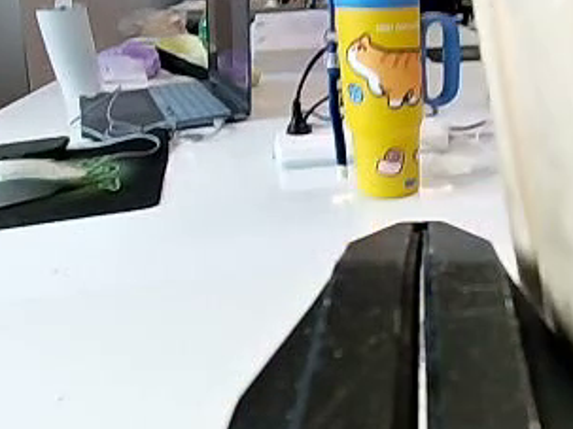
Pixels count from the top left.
The straight-line distance between the surface at (176, 320) and the surface at (78, 331) is 2.5 inches.
The straight-line distance between the surface at (103, 123) and the surface at (377, 10) is 22.8 inches.
The straight-line distance between the surface at (120, 174) and the surface at (337, 61) is 12.6 inches.
Between the surface at (176, 320) and the surface at (103, 123), the one closer to the camera is the surface at (176, 320).
The z-distance from the camera to the surface at (120, 174) is 29.7 inches.
The distance between the lens and the surface at (426, 227) is 3.6 inches.
The depth of the surface at (377, 10) is 20.2 inches.
The camera is separated from the surface at (78, 331) by 17.3 inches.
